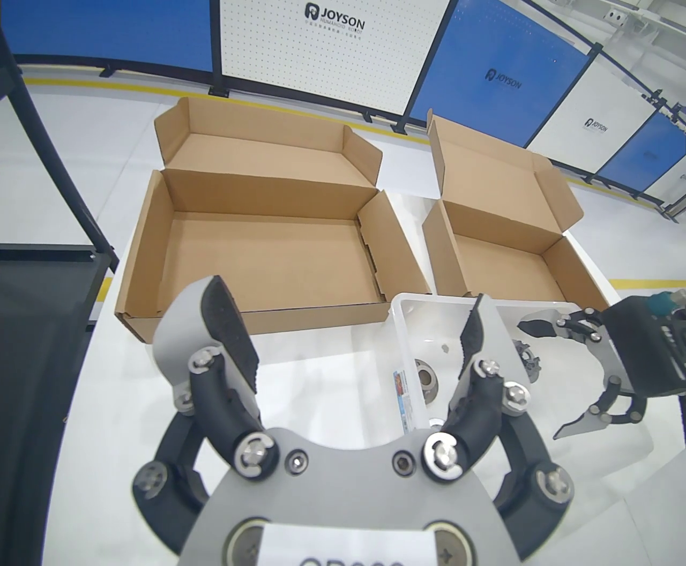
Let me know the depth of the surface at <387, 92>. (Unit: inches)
About 70.1 inches.

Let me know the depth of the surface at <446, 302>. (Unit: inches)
About 11.2 inches.

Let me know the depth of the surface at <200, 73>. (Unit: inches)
About 60.6 inches.

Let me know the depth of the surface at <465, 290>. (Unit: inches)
About 13.7 inches.

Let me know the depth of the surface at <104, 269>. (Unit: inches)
About 19.4 inches.

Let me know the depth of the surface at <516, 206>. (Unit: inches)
About 20.4 inches.

